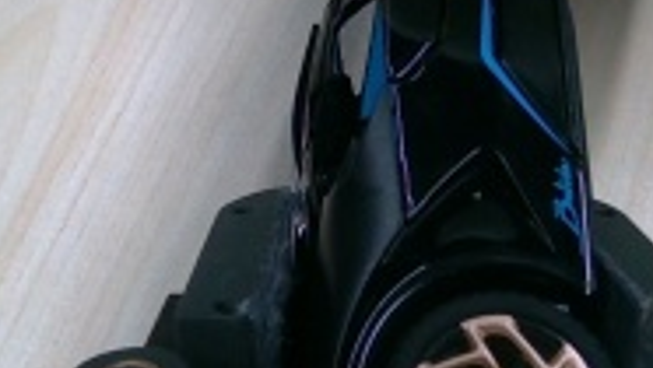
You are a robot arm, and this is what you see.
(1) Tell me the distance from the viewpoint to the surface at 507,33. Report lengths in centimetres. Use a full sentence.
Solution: The surface at 507,33 has a depth from the camera of 8.4 centimetres.
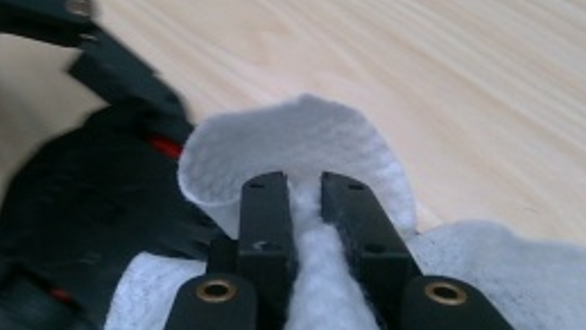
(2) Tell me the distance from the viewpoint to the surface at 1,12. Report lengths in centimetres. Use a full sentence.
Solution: The surface at 1,12 has a depth from the camera of 12.1 centimetres.
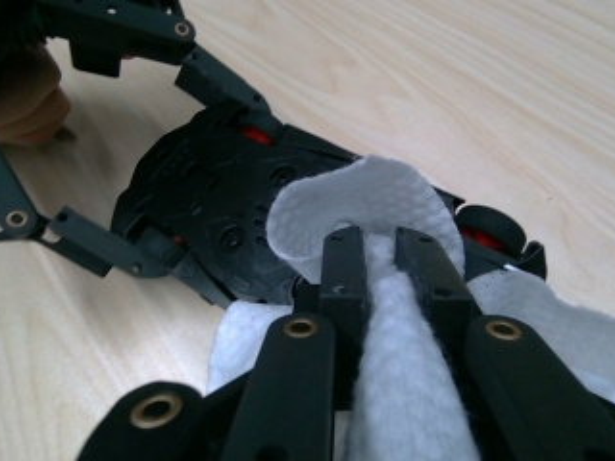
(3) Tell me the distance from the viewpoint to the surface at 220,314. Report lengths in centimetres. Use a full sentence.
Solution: The surface at 220,314 has a depth from the camera of 15.7 centimetres.
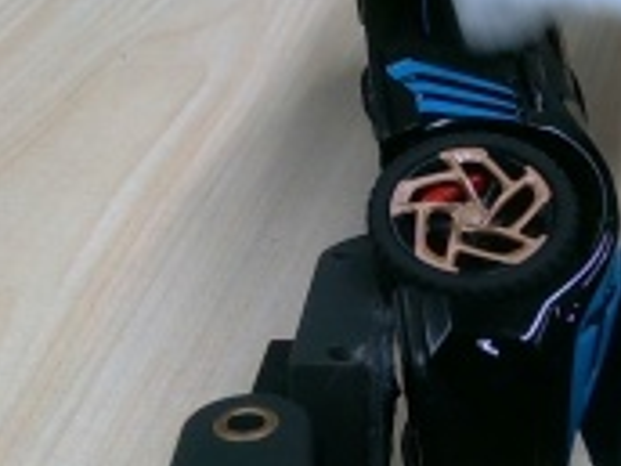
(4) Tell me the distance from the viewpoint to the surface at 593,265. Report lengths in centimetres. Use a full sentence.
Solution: The surface at 593,265 has a depth from the camera of 6.5 centimetres.
